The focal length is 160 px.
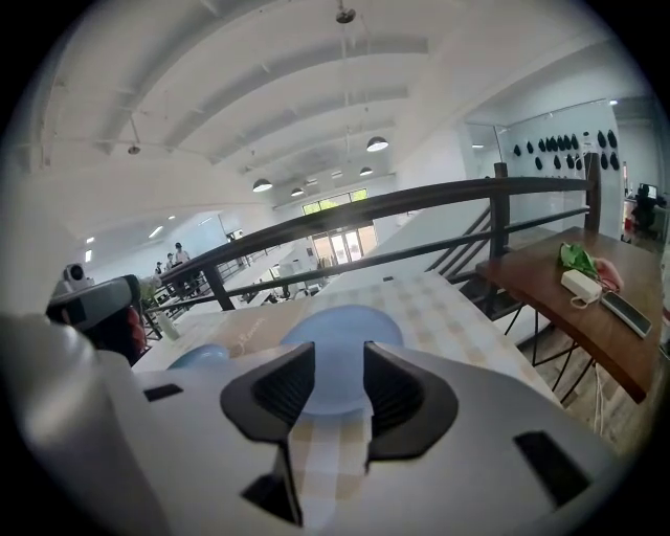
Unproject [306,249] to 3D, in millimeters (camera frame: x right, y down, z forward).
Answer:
(-1780, -906, 8511)

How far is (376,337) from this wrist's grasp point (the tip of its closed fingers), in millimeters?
230

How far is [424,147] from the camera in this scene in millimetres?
3320

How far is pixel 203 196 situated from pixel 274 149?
2.584 m

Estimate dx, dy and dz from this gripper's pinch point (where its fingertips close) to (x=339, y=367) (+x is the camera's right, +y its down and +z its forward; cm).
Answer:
(0.9, 13.4, 15.4)

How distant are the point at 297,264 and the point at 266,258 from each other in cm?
289.9

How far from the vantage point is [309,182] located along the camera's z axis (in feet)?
20.044

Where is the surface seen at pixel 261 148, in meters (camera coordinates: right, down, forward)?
(-2.315, -3.532, 3.789)

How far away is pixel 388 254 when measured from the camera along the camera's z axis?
61.6 centimetres

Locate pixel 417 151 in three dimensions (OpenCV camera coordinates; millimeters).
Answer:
(2289, -3357, 3727)

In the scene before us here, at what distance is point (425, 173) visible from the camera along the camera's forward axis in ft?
12.462

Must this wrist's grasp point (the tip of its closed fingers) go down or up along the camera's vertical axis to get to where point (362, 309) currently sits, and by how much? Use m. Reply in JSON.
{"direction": "down", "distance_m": 0.049}

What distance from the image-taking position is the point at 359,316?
1.162ft

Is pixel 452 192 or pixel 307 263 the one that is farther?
pixel 307 263

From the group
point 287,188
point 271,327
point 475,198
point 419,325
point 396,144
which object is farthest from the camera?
point 287,188

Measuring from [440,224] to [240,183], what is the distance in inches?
238.74

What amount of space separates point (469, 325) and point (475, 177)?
12.757 ft

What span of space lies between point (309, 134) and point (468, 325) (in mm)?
5674

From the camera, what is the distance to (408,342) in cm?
27.4

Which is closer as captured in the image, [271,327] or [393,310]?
[393,310]

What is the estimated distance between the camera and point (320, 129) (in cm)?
381.2

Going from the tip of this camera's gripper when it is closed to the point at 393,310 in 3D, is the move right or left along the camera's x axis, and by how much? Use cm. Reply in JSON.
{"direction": "right", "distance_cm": 14.3}

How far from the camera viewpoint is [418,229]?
1.982m

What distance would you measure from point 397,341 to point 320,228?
1.508 ft

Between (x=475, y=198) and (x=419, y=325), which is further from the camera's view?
(x=475, y=198)

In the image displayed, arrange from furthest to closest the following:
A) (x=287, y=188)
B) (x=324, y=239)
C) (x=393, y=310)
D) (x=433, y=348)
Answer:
1. (x=324, y=239)
2. (x=287, y=188)
3. (x=393, y=310)
4. (x=433, y=348)

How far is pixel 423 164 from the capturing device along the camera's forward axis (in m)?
3.719
